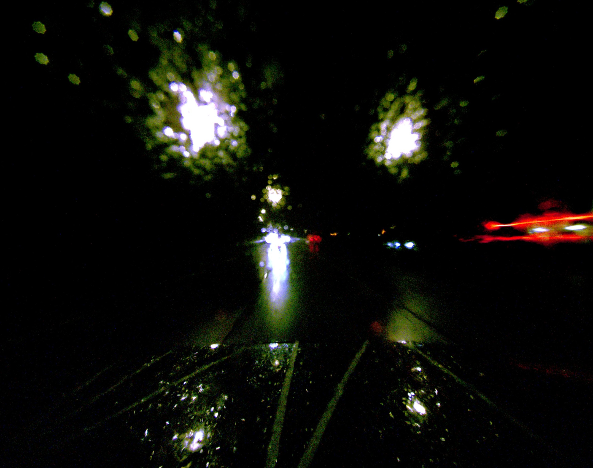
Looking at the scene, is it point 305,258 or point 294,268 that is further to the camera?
point 305,258

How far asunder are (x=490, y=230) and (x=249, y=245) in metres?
30.1

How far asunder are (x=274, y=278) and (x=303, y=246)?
22.6 meters

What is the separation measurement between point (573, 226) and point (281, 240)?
33.7 m

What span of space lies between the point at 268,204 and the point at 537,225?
28408 millimetres

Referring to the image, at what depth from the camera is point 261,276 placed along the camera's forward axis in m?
8.91

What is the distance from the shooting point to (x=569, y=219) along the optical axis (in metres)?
16.0

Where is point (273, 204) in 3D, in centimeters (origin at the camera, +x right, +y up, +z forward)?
(-349, 462, 3038)

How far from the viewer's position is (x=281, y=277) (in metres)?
8.36

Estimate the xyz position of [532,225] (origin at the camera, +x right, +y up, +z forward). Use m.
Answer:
(21.21, 1.01, 18.84)

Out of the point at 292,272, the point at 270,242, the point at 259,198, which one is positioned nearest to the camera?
the point at 292,272

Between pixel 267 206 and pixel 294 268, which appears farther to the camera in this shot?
pixel 267 206

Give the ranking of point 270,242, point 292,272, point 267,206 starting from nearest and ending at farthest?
point 292,272
point 267,206
point 270,242

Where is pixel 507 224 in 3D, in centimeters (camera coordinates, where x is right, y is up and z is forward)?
(2136, 116, 2119)

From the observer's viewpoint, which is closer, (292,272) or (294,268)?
(292,272)

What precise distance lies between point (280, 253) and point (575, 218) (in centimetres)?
2324

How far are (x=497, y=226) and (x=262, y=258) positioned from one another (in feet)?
82.7

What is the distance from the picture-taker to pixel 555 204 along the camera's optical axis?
11007 millimetres

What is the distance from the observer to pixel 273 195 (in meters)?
36.3

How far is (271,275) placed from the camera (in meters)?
9.05

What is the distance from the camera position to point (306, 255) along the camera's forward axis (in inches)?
680

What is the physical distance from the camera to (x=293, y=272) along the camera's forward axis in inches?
377

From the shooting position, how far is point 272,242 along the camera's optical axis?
4301 cm
